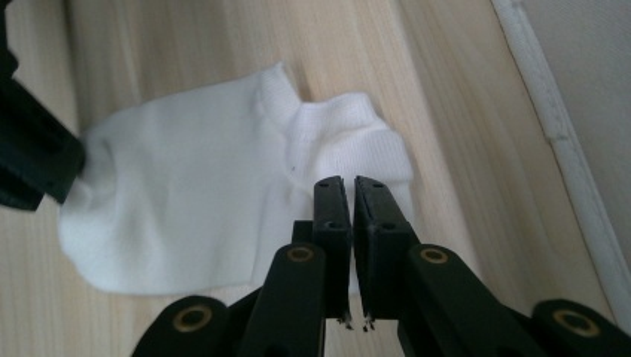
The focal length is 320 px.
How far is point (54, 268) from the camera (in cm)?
14.1
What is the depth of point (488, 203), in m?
0.122
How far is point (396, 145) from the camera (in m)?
0.108
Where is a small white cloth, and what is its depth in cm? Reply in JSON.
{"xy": [209, 159], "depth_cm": 13.9}
